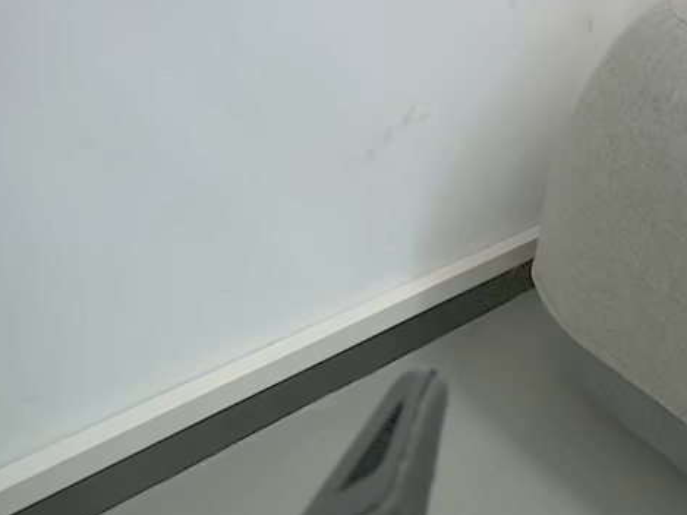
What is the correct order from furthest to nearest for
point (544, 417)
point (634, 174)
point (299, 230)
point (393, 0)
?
point (544, 417)
point (299, 230)
point (393, 0)
point (634, 174)

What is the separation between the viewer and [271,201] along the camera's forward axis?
0.484 metres

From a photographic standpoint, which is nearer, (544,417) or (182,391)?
(182,391)

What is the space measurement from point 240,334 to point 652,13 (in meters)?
0.341

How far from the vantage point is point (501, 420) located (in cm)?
57.5

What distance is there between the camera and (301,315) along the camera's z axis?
54.9 centimetres

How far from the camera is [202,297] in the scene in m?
0.491

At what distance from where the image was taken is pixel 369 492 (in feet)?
0.283

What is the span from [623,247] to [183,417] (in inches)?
12.22

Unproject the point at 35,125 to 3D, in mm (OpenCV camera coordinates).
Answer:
(-135, -59, 389)

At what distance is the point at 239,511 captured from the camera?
0.520 metres

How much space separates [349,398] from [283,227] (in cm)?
17.1

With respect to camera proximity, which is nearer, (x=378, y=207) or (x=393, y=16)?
(x=393, y=16)

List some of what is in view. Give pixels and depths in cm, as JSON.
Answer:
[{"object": "white wall", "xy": [73, 66], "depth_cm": 38.4}]

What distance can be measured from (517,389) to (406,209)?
0.185 m

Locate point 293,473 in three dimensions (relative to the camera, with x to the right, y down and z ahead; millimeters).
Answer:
(-36, 157, 542)

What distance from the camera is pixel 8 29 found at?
363mm

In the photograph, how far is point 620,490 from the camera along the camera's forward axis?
1.668 feet
